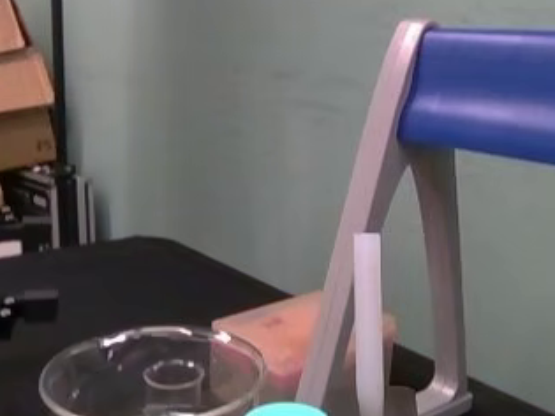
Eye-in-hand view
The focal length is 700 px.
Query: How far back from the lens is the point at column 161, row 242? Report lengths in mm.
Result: About 892 mm.
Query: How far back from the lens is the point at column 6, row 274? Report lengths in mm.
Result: About 773 mm.
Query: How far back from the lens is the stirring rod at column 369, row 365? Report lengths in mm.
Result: About 163 mm.
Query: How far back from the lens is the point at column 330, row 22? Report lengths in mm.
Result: About 1030 mm.
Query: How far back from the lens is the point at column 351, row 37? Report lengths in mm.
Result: About 999 mm.
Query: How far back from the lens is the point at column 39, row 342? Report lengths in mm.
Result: About 606 mm.
